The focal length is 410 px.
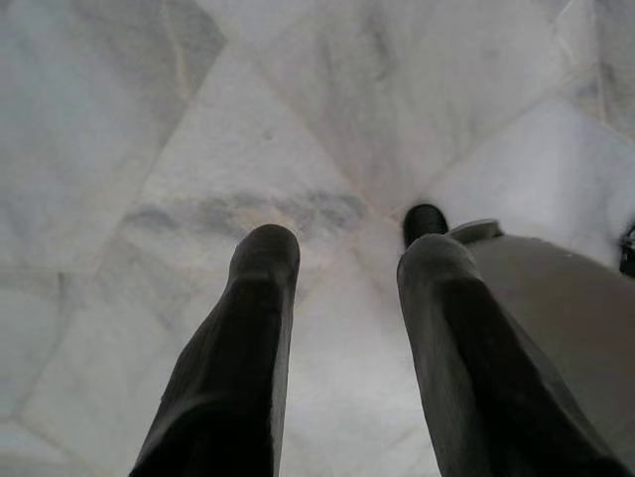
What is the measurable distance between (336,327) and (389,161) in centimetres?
27.1

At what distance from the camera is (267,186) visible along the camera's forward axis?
24.74 inches

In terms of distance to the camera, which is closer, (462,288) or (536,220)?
(462,288)

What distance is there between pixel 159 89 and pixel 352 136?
1.009 feet

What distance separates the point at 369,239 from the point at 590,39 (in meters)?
0.427

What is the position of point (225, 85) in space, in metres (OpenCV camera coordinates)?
(-0.144, -0.234, 0.614)

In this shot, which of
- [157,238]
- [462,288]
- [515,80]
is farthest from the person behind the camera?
[157,238]

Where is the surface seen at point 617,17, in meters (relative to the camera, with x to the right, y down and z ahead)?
(0.421, -0.315, 0.571)

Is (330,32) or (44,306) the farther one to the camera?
(44,306)

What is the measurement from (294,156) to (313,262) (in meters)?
0.167

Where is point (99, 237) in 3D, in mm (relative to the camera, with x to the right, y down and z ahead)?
(-363, -5, 664)

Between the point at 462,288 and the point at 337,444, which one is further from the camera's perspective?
the point at 337,444

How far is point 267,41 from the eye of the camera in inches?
23.71

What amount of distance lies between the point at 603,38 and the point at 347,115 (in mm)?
379

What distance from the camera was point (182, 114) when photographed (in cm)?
62.5

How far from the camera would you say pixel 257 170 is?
2.055ft

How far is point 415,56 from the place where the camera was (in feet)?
1.937

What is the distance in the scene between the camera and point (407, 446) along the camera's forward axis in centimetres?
66.7

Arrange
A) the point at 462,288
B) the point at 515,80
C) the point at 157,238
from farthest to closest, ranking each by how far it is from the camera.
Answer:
the point at 157,238 → the point at 515,80 → the point at 462,288

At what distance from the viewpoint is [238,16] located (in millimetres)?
601

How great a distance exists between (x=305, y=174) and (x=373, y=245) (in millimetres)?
152

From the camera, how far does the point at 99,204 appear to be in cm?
65.6

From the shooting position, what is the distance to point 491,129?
59.4 cm
